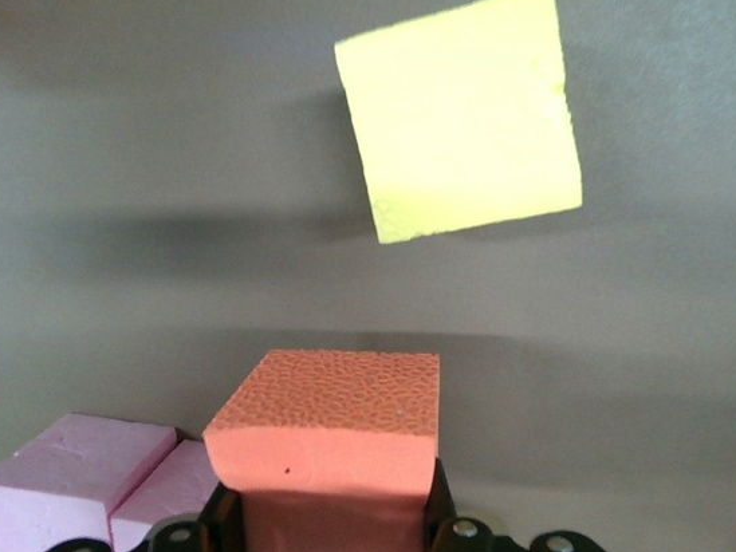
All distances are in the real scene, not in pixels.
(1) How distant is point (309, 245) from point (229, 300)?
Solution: 4.7 cm
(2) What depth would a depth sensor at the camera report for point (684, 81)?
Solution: 18.5 cm
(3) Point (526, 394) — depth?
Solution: 22.4 cm
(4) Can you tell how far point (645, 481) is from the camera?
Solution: 22.3 cm
